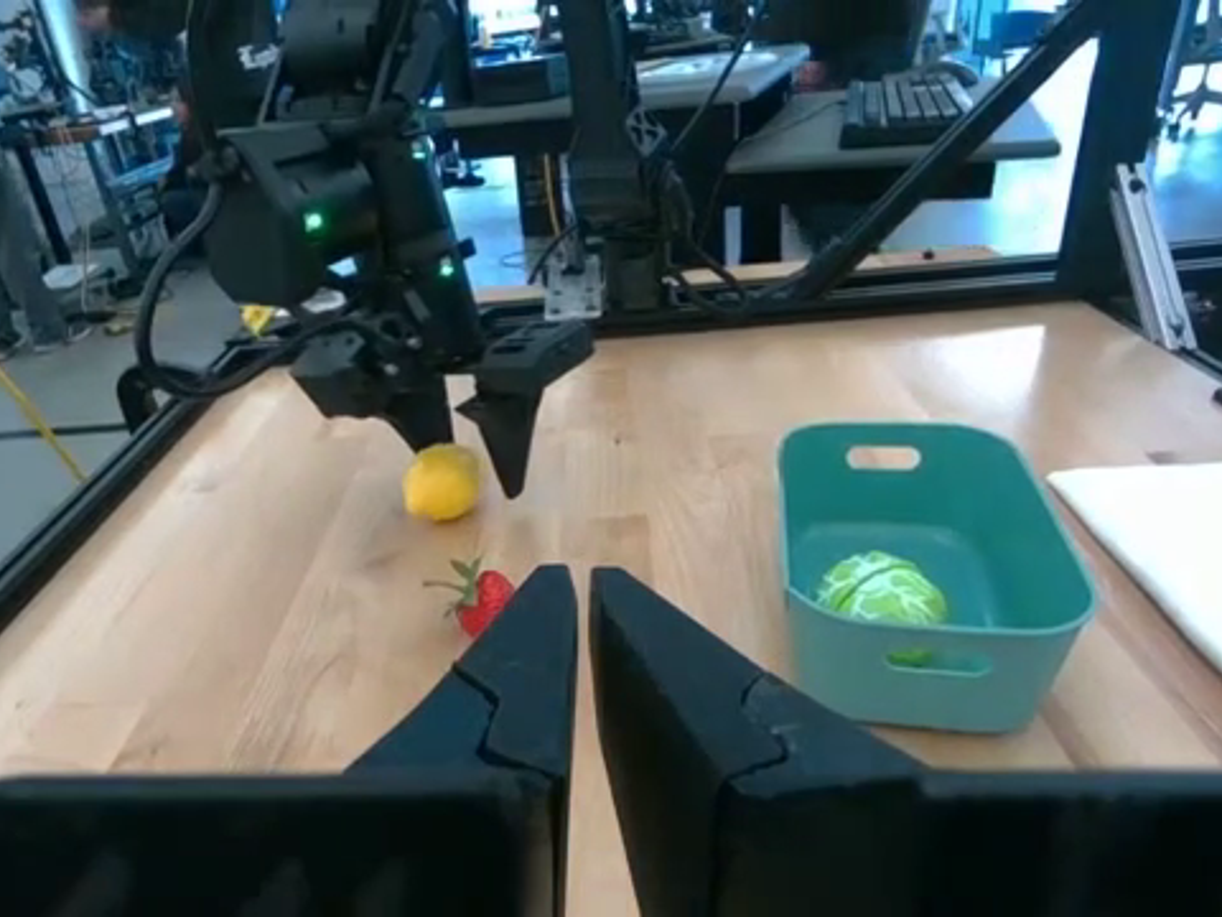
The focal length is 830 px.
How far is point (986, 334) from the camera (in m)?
0.62
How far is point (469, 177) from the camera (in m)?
1.19
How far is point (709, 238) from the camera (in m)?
1.03
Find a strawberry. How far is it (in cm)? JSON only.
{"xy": [484, 587], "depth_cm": 38.0}
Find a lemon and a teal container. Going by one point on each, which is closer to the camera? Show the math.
Lemon: at (444, 475), depth ≈ 46.3 cm
Teal container: at (948, 510), depth ≈ 40.1 cm
Compare the depths: 40.1 < 46.3
Closer to the camera: teal container
